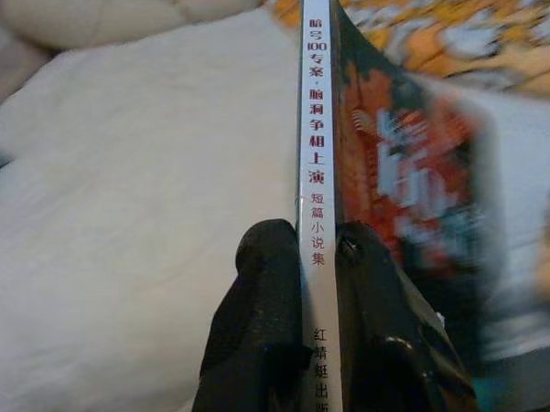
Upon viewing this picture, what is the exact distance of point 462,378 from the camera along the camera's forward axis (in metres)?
0.061

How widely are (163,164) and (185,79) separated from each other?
342mm

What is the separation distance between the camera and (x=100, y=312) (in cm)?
37.6

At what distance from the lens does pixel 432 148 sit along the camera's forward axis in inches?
6.96

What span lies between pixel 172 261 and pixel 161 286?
3.0 cm

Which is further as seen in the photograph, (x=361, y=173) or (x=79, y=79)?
(x=79, y=79)

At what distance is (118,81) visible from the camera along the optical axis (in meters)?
0.868

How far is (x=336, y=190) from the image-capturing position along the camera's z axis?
9.8 centimetres

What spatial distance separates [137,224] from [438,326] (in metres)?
0.432

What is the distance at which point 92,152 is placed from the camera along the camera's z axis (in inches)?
24.10

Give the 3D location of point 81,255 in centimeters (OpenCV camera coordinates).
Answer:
(-22.0, 5.6, 42.7)

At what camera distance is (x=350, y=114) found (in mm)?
139

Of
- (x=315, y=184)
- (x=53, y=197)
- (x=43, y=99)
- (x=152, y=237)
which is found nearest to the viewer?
(x=315, y=184)

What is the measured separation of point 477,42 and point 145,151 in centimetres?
54.1

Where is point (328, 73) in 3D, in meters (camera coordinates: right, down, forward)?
(0.017, -0.041, 0.114)

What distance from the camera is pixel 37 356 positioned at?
362 mm

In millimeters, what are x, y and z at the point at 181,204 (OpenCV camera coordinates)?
(-116, -2, 468)

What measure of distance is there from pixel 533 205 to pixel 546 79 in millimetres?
229

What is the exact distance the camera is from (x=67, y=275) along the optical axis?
40.9 cm

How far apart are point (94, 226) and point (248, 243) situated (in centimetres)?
42.8

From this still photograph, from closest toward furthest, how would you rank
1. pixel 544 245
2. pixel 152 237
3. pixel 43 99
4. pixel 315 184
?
1. pixel 315 184
2. pixel 544 245
3. pixel 152 237
4. pixel 43 99

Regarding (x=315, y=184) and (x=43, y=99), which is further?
(x=43, y=99)

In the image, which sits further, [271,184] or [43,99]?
[43,99]
